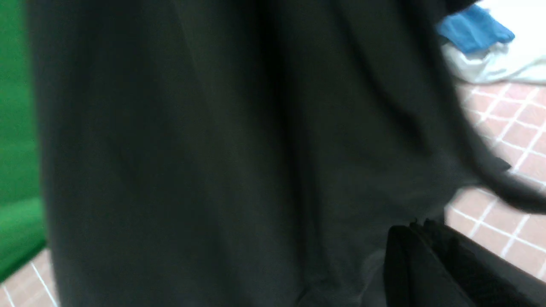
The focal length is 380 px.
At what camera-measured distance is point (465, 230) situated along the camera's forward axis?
47.1cm

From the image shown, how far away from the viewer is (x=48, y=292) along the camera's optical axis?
56.8cm

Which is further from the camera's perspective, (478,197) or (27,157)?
(27,157)

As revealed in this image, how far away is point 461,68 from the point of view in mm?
673

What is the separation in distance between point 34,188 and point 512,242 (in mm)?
662

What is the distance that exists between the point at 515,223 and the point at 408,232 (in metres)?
0.437

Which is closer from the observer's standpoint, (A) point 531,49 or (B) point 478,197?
(B) point 478,197

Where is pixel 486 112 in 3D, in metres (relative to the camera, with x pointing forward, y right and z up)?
(0.601, 0.330, 0.071)

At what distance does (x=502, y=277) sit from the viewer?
0.088 m

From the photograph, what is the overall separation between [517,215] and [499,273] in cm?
45.2

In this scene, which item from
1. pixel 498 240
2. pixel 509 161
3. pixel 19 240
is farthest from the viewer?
pixel 19 240

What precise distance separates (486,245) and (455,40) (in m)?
0.381

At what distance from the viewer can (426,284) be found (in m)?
0.087

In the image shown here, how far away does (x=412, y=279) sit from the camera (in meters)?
0.091

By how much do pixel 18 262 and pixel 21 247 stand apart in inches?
1.00

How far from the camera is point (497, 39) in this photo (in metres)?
0.646

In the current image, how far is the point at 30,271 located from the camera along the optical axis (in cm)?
60.6

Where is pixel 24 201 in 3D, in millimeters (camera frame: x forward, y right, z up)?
(591, -382, -67)

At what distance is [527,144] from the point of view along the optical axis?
0.539 meters

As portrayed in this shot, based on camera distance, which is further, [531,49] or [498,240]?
[531,49]

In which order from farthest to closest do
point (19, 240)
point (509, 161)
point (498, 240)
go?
point (19, 240), point (509, 161), point (498, 240)

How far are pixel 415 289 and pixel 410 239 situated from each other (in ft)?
0.062

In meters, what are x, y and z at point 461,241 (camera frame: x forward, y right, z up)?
(0.104, 0.050, -0.023)
